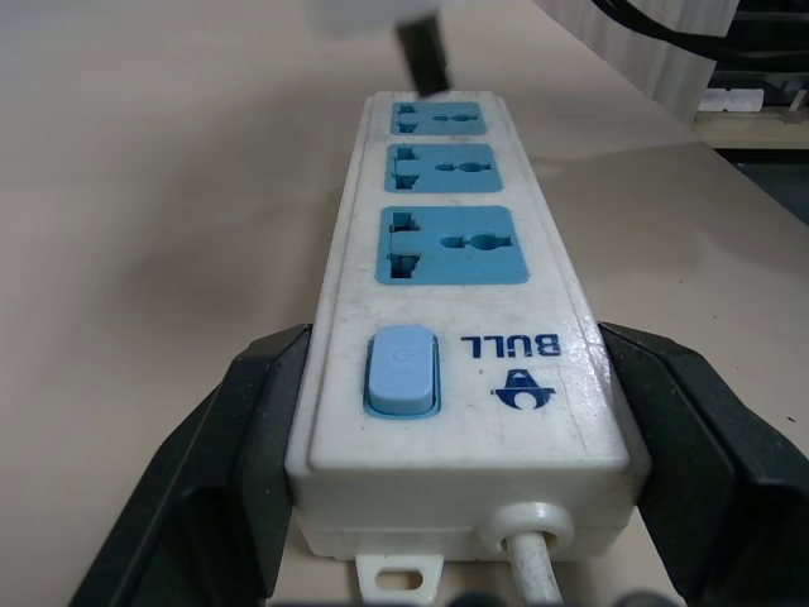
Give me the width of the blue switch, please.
Roughly 1.1 centimetres.

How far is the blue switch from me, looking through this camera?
Maybe 8.2 centimetres.

